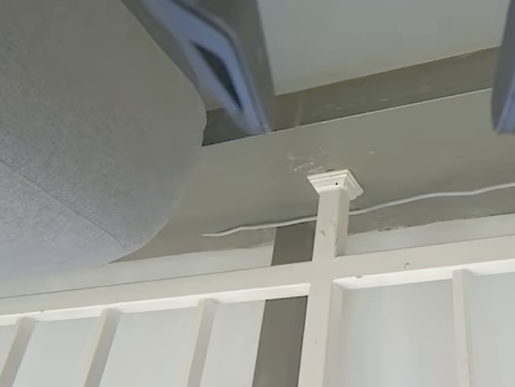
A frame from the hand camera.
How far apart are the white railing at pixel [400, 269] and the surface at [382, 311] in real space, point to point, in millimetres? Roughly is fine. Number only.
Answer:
281
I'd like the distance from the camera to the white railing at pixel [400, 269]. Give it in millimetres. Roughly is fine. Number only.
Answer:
738
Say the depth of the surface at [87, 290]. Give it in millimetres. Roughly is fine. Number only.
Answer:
1032
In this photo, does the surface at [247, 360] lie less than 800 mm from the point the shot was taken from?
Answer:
no
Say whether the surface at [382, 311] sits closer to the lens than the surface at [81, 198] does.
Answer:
no
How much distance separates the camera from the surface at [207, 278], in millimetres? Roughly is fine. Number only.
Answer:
912
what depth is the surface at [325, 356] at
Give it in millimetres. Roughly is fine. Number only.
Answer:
739
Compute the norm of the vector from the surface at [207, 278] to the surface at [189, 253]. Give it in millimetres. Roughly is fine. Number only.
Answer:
337
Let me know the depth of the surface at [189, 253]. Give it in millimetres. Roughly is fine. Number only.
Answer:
1242
